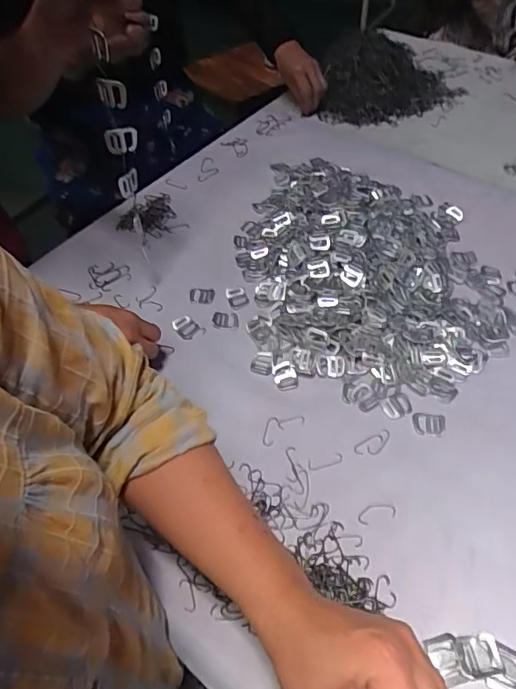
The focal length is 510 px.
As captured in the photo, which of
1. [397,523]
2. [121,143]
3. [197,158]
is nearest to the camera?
[397,523]

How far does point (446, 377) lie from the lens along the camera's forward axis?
1.899ft

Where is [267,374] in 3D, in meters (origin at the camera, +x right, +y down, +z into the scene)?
(0.011, 0.035, 0.592)

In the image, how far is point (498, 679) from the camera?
402mm

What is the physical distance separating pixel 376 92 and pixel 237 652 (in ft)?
2.954

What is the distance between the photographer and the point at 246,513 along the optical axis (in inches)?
13.65

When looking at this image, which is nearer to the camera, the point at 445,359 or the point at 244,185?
the point at 445,359

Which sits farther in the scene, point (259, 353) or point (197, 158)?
point (197, 158)

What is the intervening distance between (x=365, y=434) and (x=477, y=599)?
178mm

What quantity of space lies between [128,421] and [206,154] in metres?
0.635

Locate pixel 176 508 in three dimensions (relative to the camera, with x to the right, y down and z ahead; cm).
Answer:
(-5.7, 11.3, 35.1)

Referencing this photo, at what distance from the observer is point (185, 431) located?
0.361 meters

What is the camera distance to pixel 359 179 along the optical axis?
0.764 metres

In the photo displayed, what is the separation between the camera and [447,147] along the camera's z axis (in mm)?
876

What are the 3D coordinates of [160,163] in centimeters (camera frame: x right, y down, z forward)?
(-19.7, -36.5, 102.7)

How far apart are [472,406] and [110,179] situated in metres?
0.750

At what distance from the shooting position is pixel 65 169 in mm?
957

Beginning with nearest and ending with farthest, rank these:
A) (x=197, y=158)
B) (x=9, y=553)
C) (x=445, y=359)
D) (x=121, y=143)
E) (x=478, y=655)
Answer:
1. (x=9, y=553)
2. (x=478, y=655)
3. (x=121, y=143)
4. (x=445, y=359)
5. (x=197, y=158)

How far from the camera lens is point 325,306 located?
2.008 ft

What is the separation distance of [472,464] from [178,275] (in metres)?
0.425

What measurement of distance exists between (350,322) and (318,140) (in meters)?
0.441

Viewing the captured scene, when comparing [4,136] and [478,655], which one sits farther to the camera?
[4,136]

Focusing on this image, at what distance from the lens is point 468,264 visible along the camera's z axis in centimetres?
69.3
